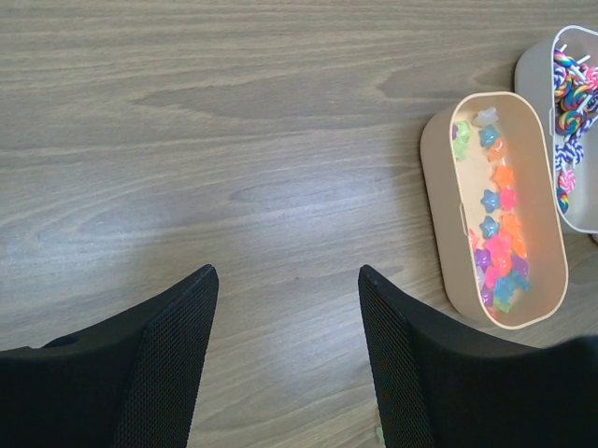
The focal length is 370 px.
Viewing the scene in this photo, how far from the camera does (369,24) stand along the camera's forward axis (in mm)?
305

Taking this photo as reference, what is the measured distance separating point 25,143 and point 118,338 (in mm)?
202

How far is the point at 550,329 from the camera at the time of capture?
360 mm

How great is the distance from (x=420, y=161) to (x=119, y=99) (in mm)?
237

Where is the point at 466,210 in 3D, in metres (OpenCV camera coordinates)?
(0.146, -0.016, 0.323)

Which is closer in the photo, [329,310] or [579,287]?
[329,310]

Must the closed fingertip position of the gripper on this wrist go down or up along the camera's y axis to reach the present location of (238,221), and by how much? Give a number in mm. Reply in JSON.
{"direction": "up", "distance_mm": 24}

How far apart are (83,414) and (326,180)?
0.24 meters

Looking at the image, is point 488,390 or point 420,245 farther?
point 420,245

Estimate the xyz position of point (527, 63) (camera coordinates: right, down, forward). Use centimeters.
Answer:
(21.1, -15.4, 33.8)

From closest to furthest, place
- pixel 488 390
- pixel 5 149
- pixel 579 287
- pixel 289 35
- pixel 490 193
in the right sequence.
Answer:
pixel 488 390, pixel 5 149, pixel 289 35, pixel 490 193, pixel 579 287

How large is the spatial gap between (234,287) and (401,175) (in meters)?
0.16

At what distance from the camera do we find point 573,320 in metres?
0.37

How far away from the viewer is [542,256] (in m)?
0.32

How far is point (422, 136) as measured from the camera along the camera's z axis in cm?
30.6

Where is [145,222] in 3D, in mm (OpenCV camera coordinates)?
(-102, -4, 237)

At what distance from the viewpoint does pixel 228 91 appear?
10.25 inches

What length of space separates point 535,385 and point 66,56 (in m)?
0.28

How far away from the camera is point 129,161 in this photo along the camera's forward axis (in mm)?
236

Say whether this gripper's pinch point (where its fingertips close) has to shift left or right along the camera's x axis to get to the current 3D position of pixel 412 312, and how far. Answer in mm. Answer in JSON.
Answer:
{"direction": "right", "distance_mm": 35}

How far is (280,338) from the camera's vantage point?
0.27 metres

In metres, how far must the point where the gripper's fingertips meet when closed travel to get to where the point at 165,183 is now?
0.14

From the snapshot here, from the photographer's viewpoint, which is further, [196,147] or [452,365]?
[196,147]

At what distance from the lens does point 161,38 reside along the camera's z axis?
246 millimetres

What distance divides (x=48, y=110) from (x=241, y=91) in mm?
123

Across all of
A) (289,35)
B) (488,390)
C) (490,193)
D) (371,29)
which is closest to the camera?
(488,390)

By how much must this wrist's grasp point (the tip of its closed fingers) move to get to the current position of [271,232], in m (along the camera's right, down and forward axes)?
(-0.015, -0.016, 0.117)
